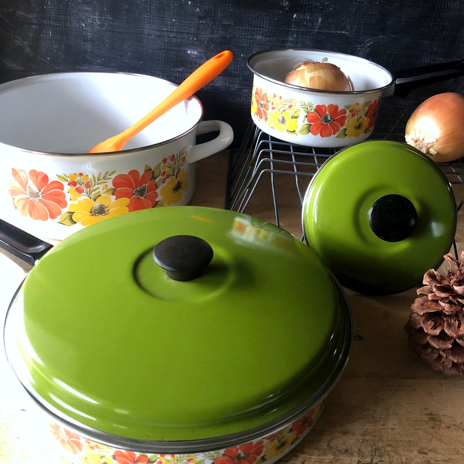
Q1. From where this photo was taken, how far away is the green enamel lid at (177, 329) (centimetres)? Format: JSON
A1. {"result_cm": 46.5}

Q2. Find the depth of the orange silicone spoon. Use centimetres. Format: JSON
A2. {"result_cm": 73.9}

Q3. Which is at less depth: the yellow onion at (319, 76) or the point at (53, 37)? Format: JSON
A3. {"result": "yellow onion at (319, 76)"}

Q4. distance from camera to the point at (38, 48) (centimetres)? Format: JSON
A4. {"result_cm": 80.3}

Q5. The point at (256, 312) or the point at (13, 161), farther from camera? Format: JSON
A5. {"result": "point at (13, 161)"}

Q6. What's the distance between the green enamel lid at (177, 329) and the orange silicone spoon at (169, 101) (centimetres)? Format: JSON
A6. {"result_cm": 35.3}

